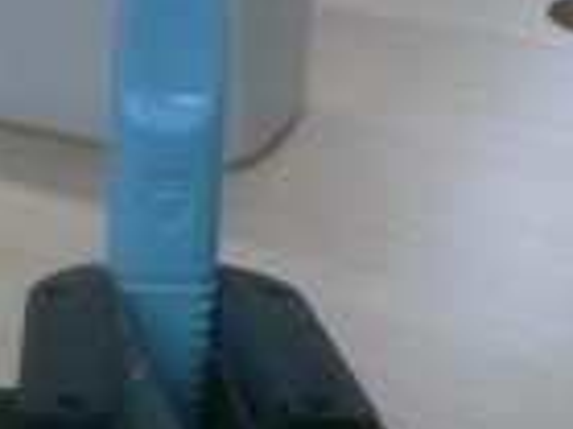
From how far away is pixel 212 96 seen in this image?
0.08 meters

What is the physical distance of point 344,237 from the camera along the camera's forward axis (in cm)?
28.9

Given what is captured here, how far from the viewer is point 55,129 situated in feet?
1.10

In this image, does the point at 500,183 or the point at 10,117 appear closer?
the point at 500,183

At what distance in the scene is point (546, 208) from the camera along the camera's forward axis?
30.1 centimetres

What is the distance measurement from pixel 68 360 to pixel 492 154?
0.27m

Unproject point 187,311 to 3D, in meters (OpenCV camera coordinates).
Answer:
(-0.009, 0.009, 0.083)

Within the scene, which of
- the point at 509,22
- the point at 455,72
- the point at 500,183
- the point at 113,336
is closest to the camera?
the point at 113,336

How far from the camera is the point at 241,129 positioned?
313mm

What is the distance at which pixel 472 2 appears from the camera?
1.423 ft

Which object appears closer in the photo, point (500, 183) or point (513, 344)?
point (513, 344)

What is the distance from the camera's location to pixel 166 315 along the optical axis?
0.08 meters

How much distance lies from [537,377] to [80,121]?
17.9cm

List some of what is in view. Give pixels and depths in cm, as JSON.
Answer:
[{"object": "toothbrush", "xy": [171, 96], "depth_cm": 7.9}]

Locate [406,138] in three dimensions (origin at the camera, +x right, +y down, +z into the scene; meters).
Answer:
(0.040, -0.026, 0.339)

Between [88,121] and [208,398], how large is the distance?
25.4 centimetres

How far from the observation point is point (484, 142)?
33.4 cm

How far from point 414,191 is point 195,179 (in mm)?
235
